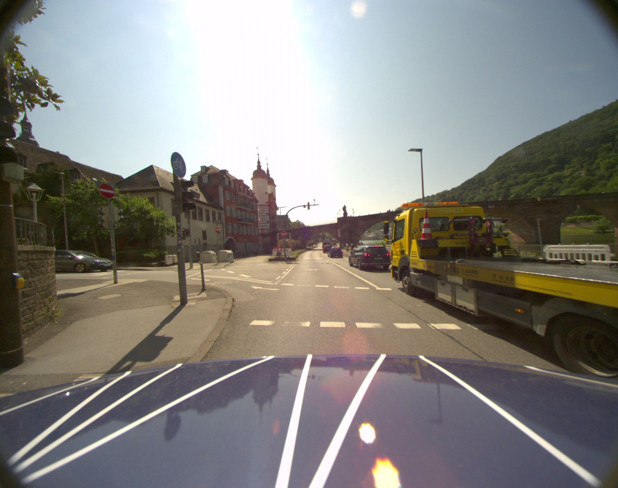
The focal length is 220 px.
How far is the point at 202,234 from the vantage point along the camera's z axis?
121 feet

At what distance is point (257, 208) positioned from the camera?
64.9 m

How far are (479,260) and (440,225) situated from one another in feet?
3.79

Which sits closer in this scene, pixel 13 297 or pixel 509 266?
pixel 13 297

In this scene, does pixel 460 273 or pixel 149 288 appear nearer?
pixel 460 273

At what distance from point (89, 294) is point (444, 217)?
37.9 feet

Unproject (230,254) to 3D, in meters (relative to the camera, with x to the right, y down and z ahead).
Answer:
(-9.50, 0.97, 25.73)

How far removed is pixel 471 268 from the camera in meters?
5.10

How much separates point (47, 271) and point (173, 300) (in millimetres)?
2602

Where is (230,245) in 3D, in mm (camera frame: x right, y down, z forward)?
(-17893, -121, 49033)

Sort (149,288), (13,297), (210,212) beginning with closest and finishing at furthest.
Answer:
(13,297)
(149,288)
(210,212)

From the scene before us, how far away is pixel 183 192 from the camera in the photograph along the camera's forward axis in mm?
5295

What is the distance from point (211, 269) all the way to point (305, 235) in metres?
53.4

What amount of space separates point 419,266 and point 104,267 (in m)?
18.7

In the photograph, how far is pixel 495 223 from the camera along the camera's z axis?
523cm

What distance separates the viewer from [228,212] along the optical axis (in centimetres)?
4811

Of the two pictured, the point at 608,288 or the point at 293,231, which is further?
the point at 293,231

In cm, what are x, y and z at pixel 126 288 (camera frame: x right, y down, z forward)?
(-716, 165, 843)

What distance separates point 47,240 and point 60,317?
1712mm

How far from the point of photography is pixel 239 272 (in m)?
14.2

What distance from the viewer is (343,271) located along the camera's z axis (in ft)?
45.4

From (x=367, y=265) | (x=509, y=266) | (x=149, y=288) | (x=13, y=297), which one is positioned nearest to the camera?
(x=13, y=297)

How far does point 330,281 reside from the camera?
9.91 m
